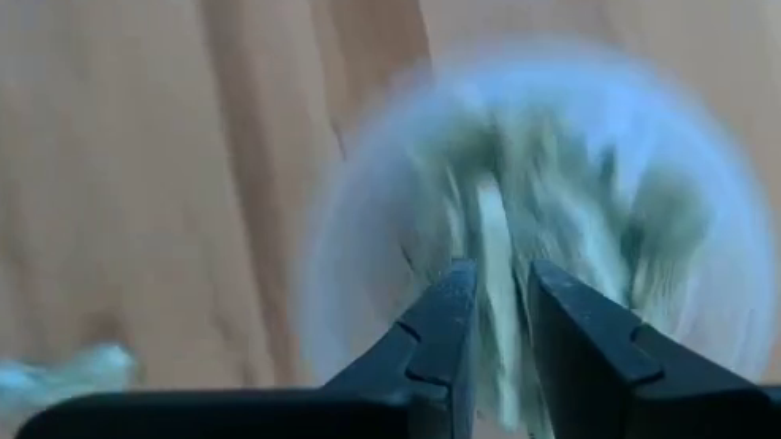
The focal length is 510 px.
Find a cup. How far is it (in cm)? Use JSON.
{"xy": [547, 222], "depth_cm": 12.0}
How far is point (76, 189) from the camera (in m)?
0.202
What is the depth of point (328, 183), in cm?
19.8
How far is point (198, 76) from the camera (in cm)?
20.1
